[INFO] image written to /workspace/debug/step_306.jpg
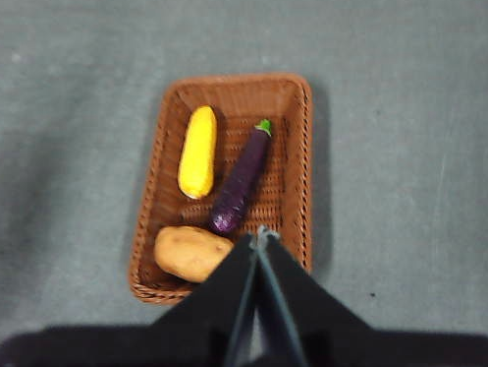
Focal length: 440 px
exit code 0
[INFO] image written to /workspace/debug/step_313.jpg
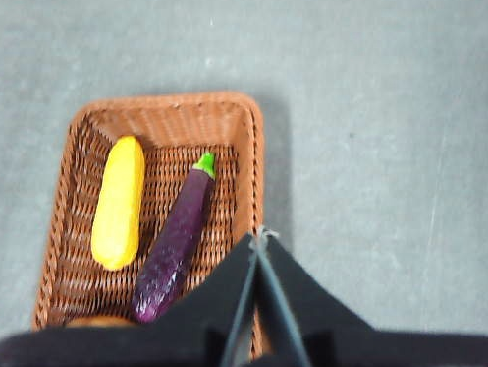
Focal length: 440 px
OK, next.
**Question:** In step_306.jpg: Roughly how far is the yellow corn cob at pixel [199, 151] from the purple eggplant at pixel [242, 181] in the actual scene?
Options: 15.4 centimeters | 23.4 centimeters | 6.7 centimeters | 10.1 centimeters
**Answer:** 6.7 centimeters

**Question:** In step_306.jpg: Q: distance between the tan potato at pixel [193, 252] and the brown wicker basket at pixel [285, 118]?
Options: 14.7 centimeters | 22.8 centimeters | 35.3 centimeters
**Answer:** 22.8 centimeters

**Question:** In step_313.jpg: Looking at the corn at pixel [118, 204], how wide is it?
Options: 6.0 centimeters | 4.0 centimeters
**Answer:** 4.0 centimeters

